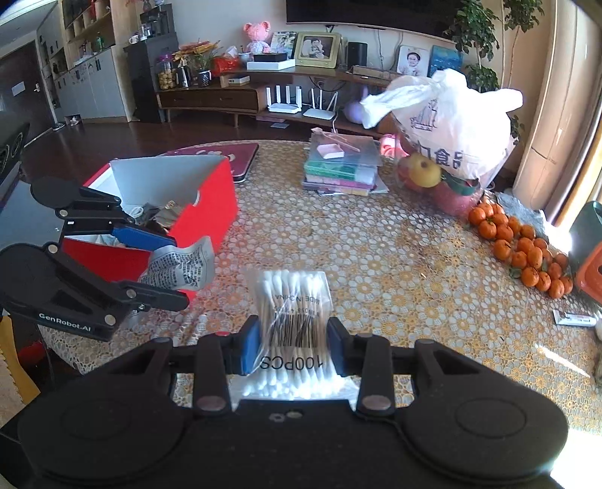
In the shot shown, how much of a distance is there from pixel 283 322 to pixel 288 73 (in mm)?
1850

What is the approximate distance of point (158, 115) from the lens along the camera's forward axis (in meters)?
2.26

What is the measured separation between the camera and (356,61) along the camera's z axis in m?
1.45

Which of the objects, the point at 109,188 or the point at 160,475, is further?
the point at 109,188

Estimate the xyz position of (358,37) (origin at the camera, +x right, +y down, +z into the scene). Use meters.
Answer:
(0.417, -1.461, 1.402)

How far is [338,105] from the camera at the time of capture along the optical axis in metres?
1.71

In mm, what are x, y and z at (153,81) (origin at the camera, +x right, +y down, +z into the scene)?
(-1314, -1622, 1972)

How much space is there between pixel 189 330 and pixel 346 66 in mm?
1924

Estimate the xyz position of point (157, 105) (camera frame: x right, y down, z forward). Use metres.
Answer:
(-1.315, -1.445, 2.161)

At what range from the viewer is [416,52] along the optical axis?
1295 mm

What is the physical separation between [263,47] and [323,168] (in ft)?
6.13

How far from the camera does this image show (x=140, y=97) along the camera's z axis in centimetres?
217.8

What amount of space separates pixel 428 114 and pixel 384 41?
5.189 feet

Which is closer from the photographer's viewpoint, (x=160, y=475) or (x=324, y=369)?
(x=160, y=475)

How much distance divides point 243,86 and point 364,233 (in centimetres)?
181.6

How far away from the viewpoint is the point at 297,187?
536 mm

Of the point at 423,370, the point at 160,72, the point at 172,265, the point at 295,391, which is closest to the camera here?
the point at 423,370

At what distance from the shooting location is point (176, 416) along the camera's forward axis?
0.155 ft

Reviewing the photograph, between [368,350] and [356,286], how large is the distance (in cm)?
29.1

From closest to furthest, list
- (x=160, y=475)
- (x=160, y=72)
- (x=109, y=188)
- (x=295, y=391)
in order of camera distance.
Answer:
(x=160, y=475) < (x=295, y=391) < (x=109, y=188) < (x=160, y=72)

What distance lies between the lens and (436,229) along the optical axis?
44.9 centimetres

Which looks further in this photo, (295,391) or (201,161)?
(201,161)

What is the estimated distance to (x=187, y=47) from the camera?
1.83m
